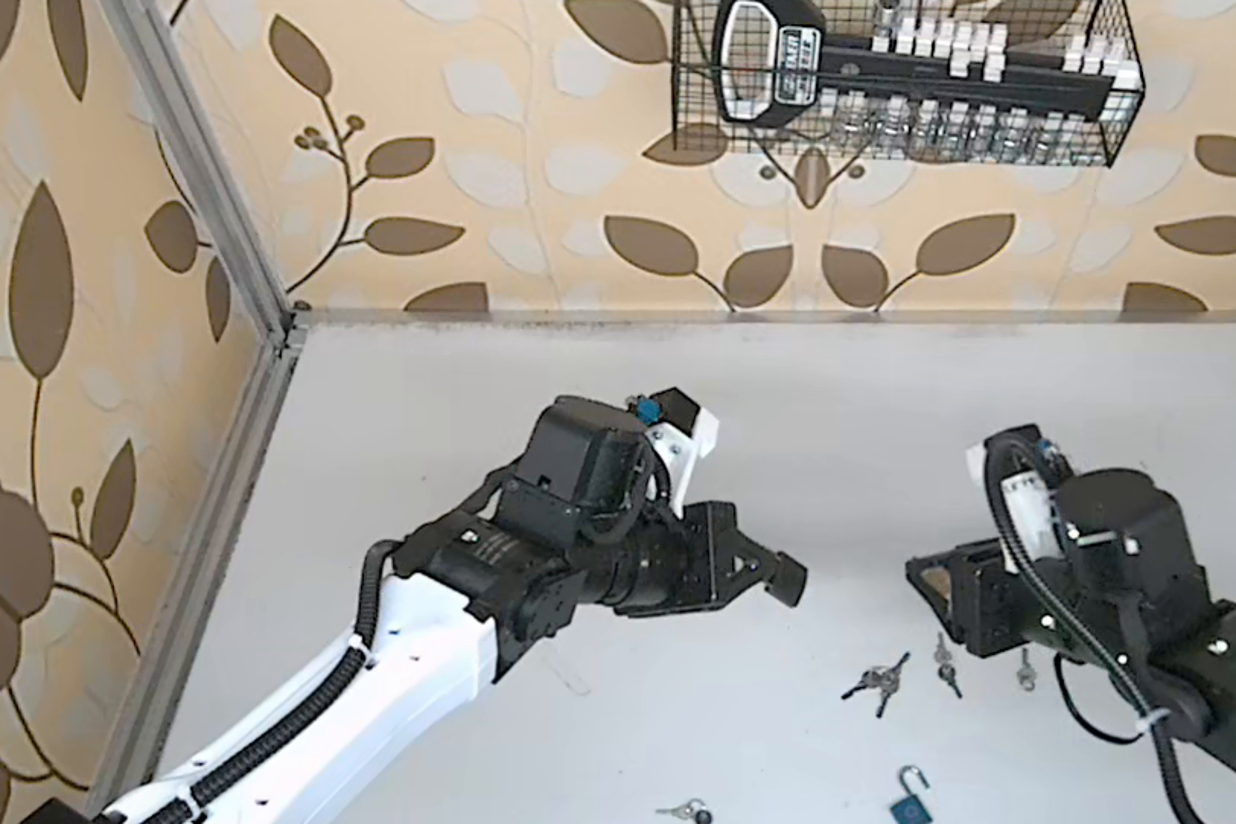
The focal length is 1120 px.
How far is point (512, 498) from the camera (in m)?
0.63
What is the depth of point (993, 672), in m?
0.96
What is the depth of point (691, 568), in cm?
70.5
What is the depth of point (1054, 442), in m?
0.72
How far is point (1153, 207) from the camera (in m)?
1.14
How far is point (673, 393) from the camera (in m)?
0.75
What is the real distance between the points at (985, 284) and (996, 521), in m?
0.66
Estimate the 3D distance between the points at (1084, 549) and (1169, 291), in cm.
70.6
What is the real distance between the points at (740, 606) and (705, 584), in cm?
6.1
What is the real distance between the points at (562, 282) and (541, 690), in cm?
47.8
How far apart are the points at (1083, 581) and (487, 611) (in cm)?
33.9
